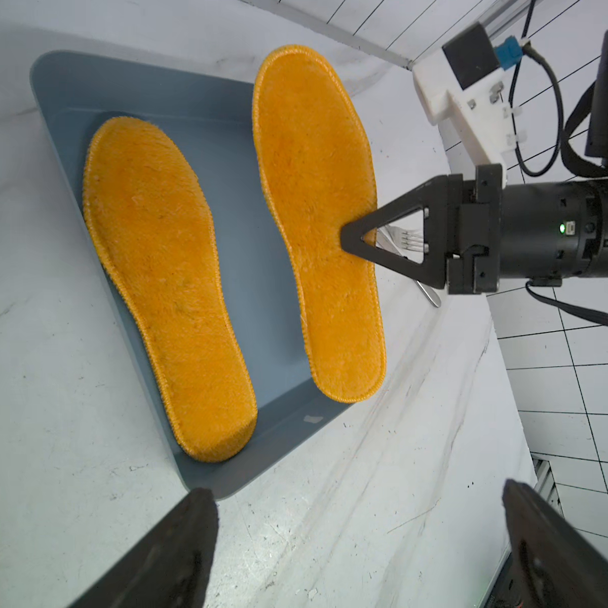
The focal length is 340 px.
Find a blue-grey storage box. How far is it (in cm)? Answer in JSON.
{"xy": [89, 89], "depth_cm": 22.1}
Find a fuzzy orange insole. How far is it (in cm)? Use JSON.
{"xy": [147, 210], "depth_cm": 22.7}
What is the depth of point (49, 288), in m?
0.204
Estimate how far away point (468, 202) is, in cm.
17.7
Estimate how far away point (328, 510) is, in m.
0.312
